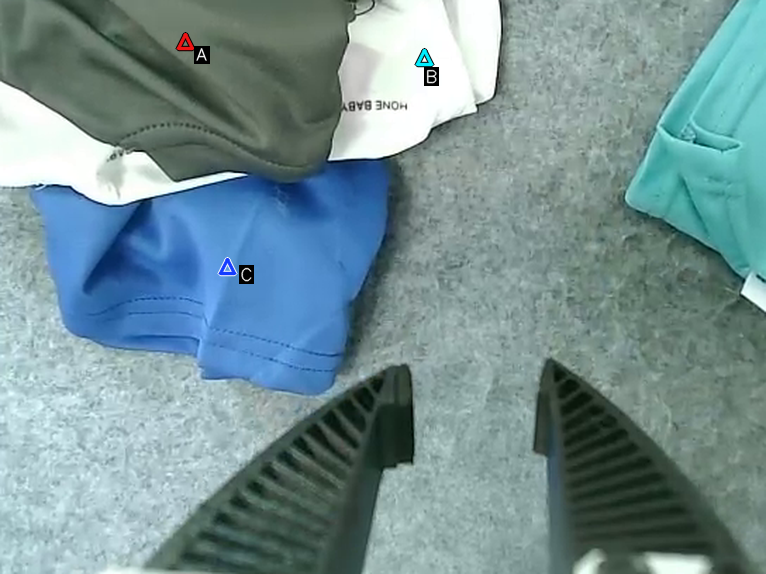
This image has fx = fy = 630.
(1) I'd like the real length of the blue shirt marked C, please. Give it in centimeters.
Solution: That's around 12.1 centimetres.
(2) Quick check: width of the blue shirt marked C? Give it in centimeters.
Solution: 7.2 centimetres, roughly.
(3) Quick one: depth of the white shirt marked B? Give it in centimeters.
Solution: Depth: 24.9 centimetres.
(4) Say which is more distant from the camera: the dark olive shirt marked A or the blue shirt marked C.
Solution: Farther: the blue shirt
